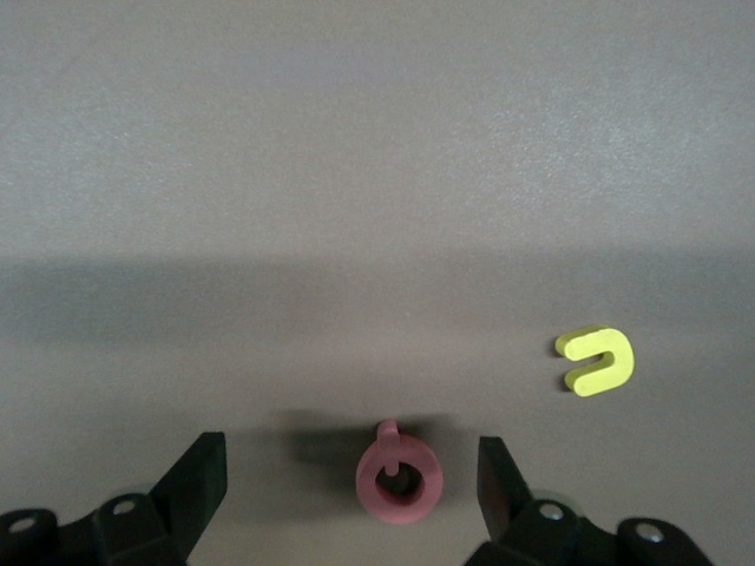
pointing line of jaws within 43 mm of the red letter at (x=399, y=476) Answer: Yes.
